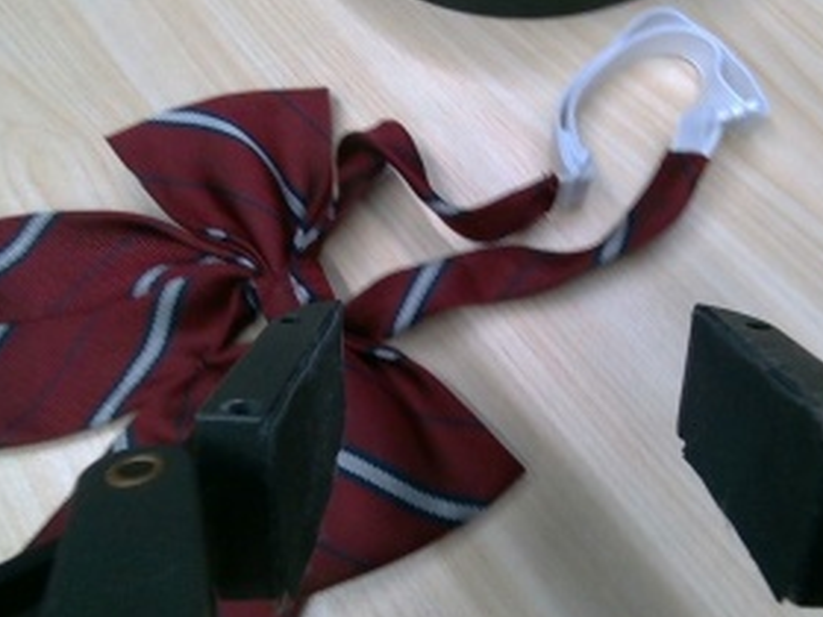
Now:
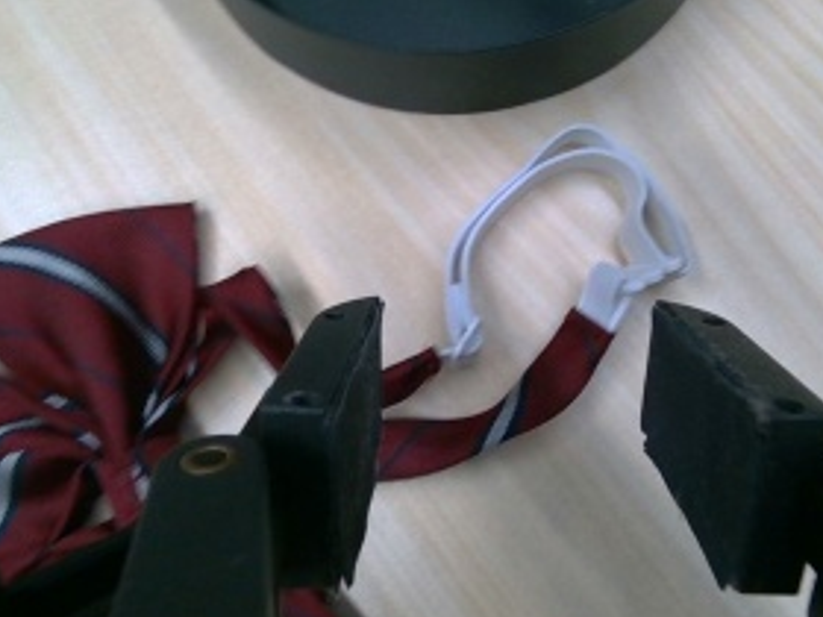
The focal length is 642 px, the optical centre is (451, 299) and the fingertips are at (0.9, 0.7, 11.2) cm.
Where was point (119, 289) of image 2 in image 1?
[267, 151]
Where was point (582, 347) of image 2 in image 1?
[681, 174]
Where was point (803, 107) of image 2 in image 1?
out of view
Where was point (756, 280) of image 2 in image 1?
out of view
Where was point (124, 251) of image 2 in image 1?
[271, 122]
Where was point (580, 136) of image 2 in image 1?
[660, 19]
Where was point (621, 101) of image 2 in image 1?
[687, 4]
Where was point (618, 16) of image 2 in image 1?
out of view
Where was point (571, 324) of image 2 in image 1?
[667, 166]
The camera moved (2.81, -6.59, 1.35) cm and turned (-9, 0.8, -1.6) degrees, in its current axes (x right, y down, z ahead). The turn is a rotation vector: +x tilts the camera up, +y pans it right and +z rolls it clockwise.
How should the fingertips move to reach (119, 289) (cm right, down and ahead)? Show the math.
Same point in image 1: (267, 151)
Lens distortion: small
Without the rotation = (267, 151) rotated by (9, -0.8, 1.6) degrees = (253, 33)
Disparity in y = 33 − 289 = -256 px
Pixels from centre = 33 − 299 = -266 px
Depth = (focal length × move down − pixels from centre × move ahead) ÷ disparity = (642 × (-6.59) − (-266) × 1.35) ÷ (-256) = (-4230.78 − (-359.1)) ÷ (-256) = -3871.68 ÷ (-256) = 15.1 cm
Right of the camera = (x − centre x) × depth ÷ focal length = (119 − 451) × 15.1 ÷ 642 = -7.8 cm
Down from the camera = (y − centre y) × depth ÷ focal length = (289 − 299) × 15.1 ÷ 642 = -0.2 cm
From the fingertips = (right, down, depth) − fingertips = (-7.8, -0.2, 15.1) − (0.9, 0.7, 11.2) = (-8.7, -0.9, 3.9) cm
Between the fingers? no
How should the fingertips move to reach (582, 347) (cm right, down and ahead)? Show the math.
Same point in image 1: (681, 174)
Lens distortion: small
Without the rotation = (681, 174) rotated by (9, -0.8, 1.6) degrees = (686, 73)
Disparity in y = 73 − 347 = -274 px
Pixels from centre = 73 − 299 = -226 px
Depth = (focal length × move down − pixels from centre × move ahead) ÷ disparity = (642 × (-6.59) − (-226) × 1.35) ÷ (-274) = (-4230.78 − (-305.1)) ÷ (-274) = -3925.68 ÷ (-274) = 14.3 cm
Right of the camera = (x − centre x) × depth ÷ focal length = (582 − 451) × 14.3 ÷ 642 = 2.9 cm
Down from the camera = (y − centre y) × depth ÷ focal length = (347 − 299) × 14.3 ÷ 642 = 1.1 cm
From the fingertips = (right, down, depth) − fingertips = (2.9, 1.1, 14.3) − (0.9, 0.7, 11.2) = (2.0, 0.4, 3.1) cm
Between the fingers? no
